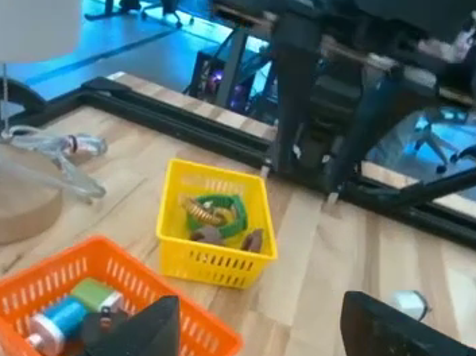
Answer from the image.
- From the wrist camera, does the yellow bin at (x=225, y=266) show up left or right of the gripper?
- Left!
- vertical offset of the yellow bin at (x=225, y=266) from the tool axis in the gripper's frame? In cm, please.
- Go 11.5 cm down.
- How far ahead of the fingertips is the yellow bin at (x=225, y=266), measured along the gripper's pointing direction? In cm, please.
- 28.3 cm more.
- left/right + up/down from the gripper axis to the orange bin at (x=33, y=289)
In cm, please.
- Shift 15.4 cm left and 9.3 cm down.
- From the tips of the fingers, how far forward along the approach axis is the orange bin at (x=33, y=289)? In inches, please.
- Still 7.6 in.
